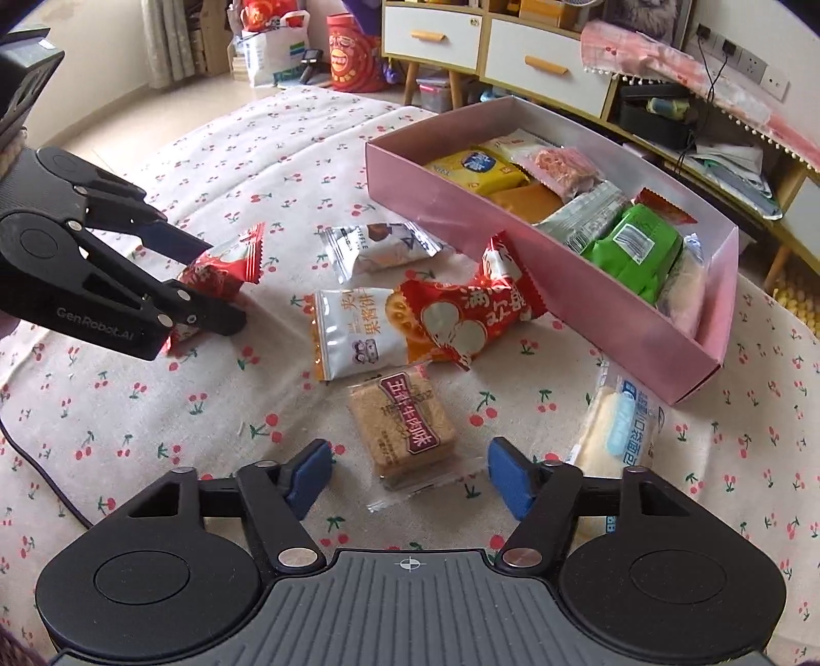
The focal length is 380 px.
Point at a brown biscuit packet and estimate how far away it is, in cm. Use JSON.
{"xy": [405, 429], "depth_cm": 15.0}
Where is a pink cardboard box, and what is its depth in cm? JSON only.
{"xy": [628, 329], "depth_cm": 17.7}
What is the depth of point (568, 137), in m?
0.30
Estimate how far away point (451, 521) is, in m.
0.15
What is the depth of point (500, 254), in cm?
19.1
